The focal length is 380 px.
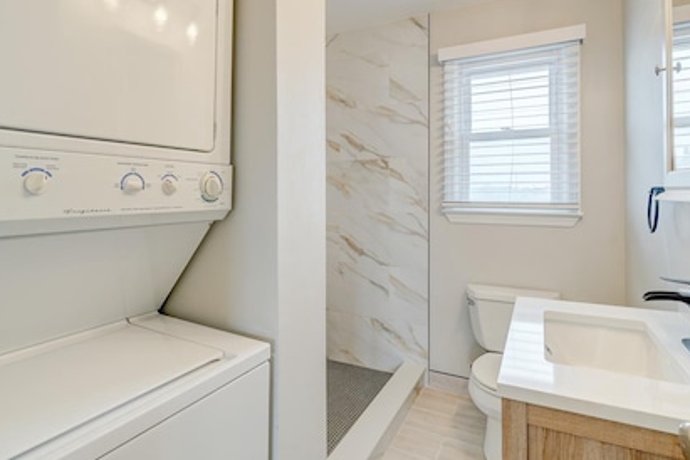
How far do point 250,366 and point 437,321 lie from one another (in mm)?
1955

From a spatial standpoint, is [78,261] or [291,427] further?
[291,427]

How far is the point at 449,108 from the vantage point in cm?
247

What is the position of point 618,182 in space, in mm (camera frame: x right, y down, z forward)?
(1519, -286, 2155)

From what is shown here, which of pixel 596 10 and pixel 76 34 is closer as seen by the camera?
pixel 76 34

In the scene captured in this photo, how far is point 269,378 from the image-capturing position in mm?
1012

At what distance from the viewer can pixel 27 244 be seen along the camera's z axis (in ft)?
2.36

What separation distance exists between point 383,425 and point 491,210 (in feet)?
4.57

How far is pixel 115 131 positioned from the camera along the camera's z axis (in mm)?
708

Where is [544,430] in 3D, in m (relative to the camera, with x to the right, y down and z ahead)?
(0.46, 0.46, 0.97)

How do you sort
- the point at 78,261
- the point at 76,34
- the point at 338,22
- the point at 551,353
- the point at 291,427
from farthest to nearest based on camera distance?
the point at 338,22 > the point at 551,353 > the point at 291,427 > the point at 78,261 > the point at 76,34

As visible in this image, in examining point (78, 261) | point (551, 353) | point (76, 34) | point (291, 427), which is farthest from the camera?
point (551, 353)

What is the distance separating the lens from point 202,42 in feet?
2.80

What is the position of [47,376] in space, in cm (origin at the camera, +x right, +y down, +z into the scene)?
(-59, 28, 76)

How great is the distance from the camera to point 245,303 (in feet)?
3.39

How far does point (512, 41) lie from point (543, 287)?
1.51 metres

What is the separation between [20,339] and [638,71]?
2.49 m

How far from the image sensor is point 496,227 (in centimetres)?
246

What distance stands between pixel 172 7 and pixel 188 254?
2.06 ft

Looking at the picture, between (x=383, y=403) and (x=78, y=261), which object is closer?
(x=78, y=261)

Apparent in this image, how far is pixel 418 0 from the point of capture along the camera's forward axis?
2329mm

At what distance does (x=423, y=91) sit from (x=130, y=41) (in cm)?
215

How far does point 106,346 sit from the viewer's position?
0.91m
